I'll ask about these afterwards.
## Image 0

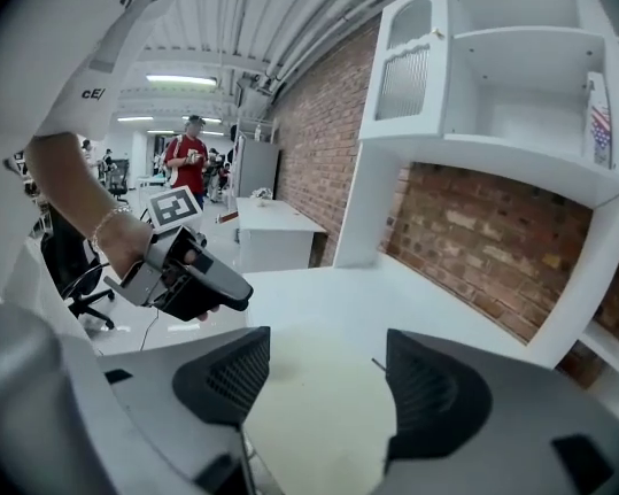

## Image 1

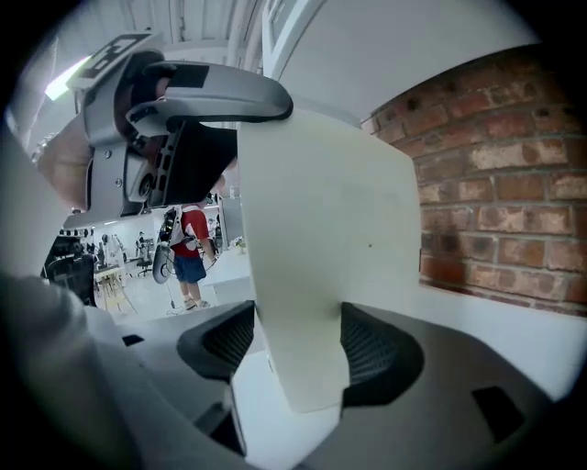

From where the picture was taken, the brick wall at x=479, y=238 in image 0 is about 0.442m away.
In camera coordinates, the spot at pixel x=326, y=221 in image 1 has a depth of 0.092m.
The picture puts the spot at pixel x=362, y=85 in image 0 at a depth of 0.881m.
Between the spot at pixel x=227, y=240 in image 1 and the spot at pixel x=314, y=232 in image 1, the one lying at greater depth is the spot at pixel x=227, y=240 in image 1.
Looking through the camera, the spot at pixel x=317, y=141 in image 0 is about 1.443m away.
